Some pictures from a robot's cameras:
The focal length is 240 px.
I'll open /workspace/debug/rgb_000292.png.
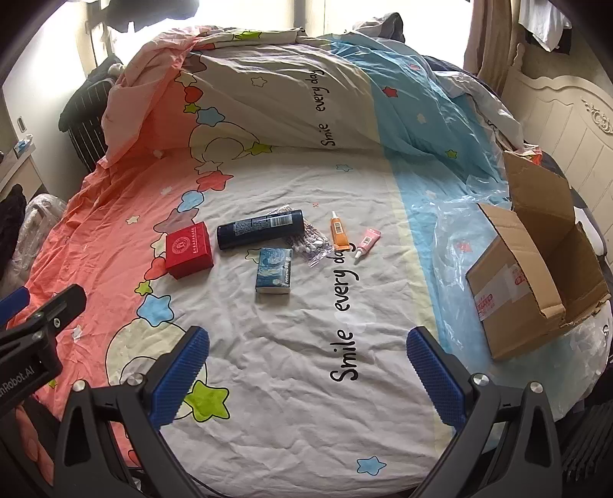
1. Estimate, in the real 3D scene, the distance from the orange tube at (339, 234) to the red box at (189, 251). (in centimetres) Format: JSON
{"value_cm": 22.9}
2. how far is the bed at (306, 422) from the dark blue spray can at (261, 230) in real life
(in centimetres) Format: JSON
{"value_cm": 26.5}
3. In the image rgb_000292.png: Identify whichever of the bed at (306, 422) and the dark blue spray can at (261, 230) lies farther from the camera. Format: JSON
{"value": "dark blue spray can"}
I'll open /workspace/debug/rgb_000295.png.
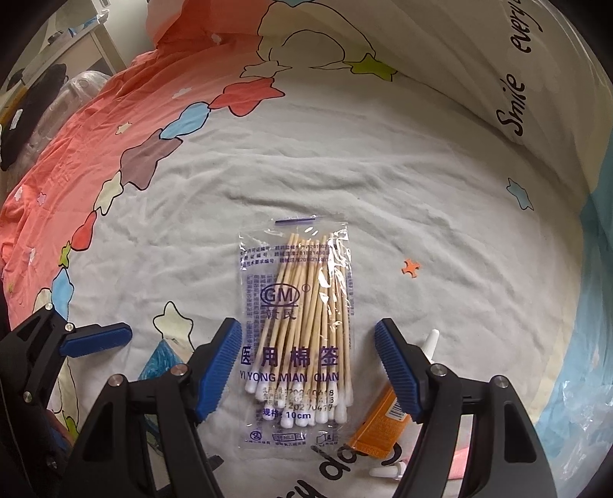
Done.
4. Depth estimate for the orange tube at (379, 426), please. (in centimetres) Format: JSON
{"value_cm": 9.3}
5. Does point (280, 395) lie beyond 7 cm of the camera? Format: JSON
{"value": true}
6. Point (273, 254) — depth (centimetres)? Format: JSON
{"value_cm": 13.3}
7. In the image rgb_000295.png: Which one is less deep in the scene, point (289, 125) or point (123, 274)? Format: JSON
{"value": "point (123, 274)"}
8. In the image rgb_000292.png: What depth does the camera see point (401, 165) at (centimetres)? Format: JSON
{"value_cm": 49.8}
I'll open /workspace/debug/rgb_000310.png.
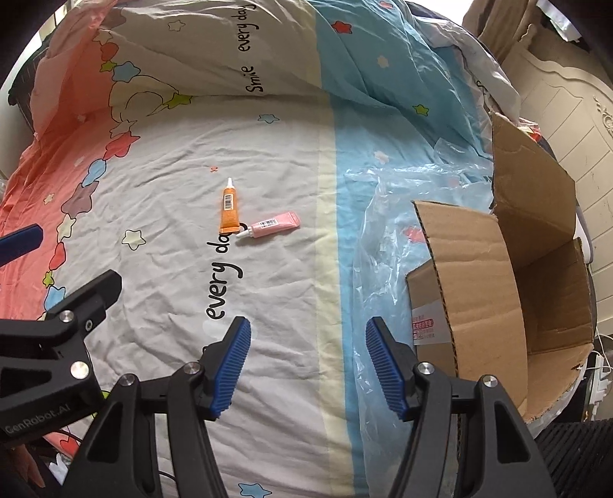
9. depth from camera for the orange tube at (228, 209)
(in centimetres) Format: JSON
{"value_cm": 26.2}
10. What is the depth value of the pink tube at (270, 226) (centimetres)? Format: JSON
{"value_cm": 26.2}
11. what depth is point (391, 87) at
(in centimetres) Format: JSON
{"value_cm": 32.7}
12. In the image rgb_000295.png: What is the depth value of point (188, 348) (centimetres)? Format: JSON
{"value_cm": 11.9}
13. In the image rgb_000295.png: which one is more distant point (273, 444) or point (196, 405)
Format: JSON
{"value": "point (273, 444)"}
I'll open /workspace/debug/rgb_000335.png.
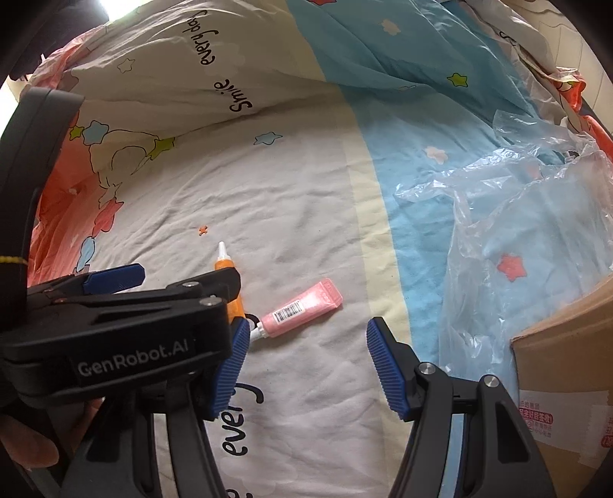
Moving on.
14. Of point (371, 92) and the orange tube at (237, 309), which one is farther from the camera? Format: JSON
{"value": "point (371, 92)"}
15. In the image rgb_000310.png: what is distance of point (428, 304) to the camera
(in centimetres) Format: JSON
{"value_cm": 22.1}
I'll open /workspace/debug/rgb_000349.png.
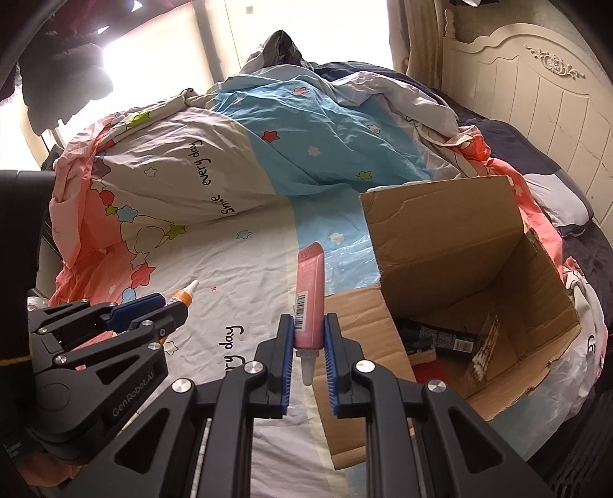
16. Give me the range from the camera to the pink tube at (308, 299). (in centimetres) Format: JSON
{"value_cm": 11.8}
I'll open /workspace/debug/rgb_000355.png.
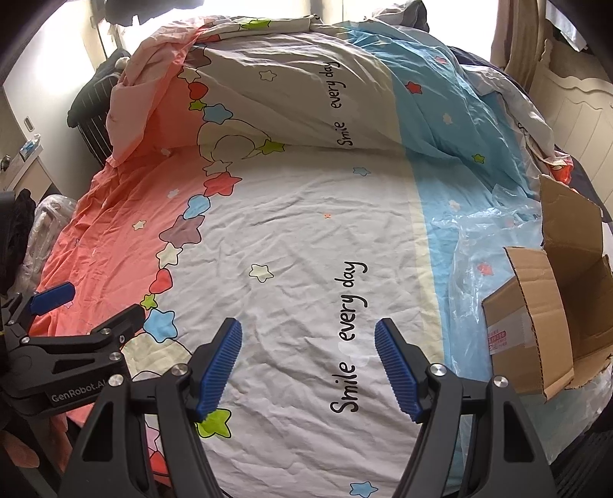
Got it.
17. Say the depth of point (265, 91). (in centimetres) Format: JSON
{"value_cm": 37.8}
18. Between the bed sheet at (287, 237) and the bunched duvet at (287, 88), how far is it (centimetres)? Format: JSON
{"value_cm": 30.5}
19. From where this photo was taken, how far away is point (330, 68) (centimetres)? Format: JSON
{"value_cm": 34.8}
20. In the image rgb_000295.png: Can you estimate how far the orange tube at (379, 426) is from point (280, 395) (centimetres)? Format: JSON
{"value_cm": 5.3}
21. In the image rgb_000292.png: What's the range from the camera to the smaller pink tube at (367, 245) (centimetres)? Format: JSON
{"value_cm": 35.6}
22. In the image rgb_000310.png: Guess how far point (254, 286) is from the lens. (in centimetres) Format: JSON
{"value_cm": 24.4}
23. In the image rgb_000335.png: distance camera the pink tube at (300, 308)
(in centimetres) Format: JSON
{"value_cm": 16.0}
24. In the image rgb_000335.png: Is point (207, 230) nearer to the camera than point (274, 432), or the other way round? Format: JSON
{"value": "point (274, 432)"}
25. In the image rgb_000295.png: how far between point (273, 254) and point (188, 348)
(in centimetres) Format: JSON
{"value_cm": 7.6}
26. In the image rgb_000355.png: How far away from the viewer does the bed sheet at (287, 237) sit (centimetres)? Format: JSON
{"value_cm": 36.2}
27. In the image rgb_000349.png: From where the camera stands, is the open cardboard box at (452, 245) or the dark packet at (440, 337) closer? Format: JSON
{"value": "open cardboard box"}
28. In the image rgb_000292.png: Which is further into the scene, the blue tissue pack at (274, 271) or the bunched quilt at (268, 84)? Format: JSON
{"value": "bunched quilt"}
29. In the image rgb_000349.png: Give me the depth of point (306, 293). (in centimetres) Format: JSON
{"value_cm": 12.1}
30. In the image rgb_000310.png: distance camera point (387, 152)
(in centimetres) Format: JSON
{"value_cm": 35.2}
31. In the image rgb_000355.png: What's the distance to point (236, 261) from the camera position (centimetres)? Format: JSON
{"value_cm": 34.3}
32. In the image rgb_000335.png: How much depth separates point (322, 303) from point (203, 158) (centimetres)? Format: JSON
{"value_cm": 10.5}
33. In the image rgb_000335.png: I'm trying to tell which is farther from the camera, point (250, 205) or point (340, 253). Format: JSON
{"value": "point (250, 205)"}
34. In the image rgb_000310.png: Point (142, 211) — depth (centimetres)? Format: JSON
{"value_cm": 25.2}
